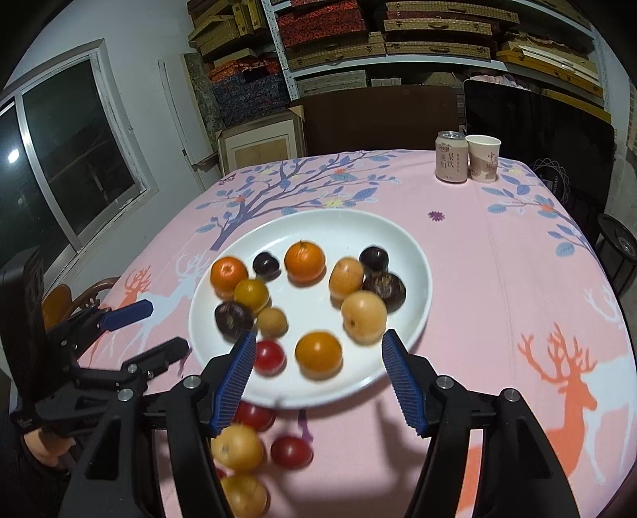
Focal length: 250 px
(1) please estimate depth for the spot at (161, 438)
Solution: Approx. 168 mm.
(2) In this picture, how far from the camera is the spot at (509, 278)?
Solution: Approx. 219 mm.
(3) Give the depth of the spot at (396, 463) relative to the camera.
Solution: Approx. 134 mm.
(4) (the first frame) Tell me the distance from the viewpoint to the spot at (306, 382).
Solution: Approx. 191 mm.
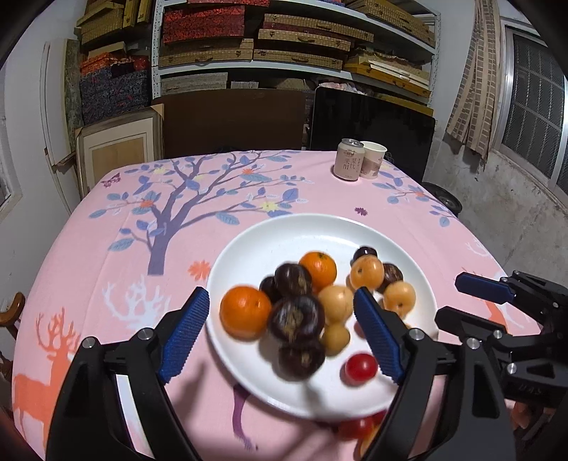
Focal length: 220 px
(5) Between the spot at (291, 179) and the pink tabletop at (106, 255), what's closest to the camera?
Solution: The pink tabletop at (106, 255).
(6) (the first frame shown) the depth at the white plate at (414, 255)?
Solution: Approx. 240 mm.
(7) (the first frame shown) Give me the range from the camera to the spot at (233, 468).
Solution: Approx. 131 mm.
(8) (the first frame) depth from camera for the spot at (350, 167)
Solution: Approx. 513 mm.
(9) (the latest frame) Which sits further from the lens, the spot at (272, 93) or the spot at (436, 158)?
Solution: The spot at (436, 158).
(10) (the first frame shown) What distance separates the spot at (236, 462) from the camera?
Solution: Approx. 132 mm.
